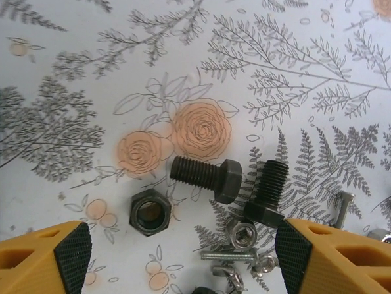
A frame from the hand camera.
Compute the lateral displacement of the small silvery nut located at column 241, row 236 from the center of the fingertips.
Answer:
Around 40 millimeters right.
how far left or right do the fingers have to go to be in line with the black screw located at column 206, row 176
Answer:
Maybe 14 millimeters right.
How far does the arm still need to advance before the fingertips are even with the small silvery nut located at column 241, row 236?
Answer:
That'd be 58 millimeters.
sideways offset the black nut located at column 150, row 213 vs gripper
Answer:
Close to 20 millimeters left.
Going 20 millimeters along the direction the fingers point: short of the black nut located at column 150, row 213 still? True or false?
Answer:
true
What's the camera depth reading for the black screw located at column 206, row 176?
Answer:
150 millimeters or so.
